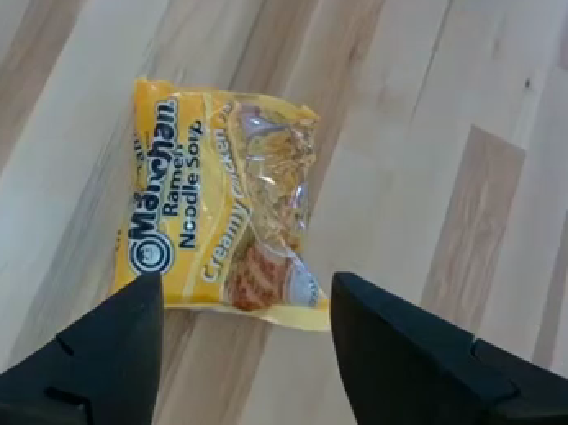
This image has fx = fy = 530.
What's the 3D distance the spot at pixel (347, 383) to the spot at pixel (419, 314) (cm)?
Approx. 2.2 centimetres
Could you estimate how far the spot at pixel (233, 344) is from the camera (cm)?
Approx. 30.5 centimetres
closer one? the spot at pixel (58, 69) / the spot at pixel (105, 424)
The spot at pixel (105, 424)
Camera-wise, the spot at pixel (298, 388) or the spot at pixel (347, 383), which is closer?
The spot at pixel (347, 383)
Depth to the spot at pixel (267, 290), please. Report lengths in cm.
Approx. 27.9 centimetres
I'd like the distance from the camera to the spot at pixel (419, 314). Report lengths in cm.
Approx. 8.9 centimetres
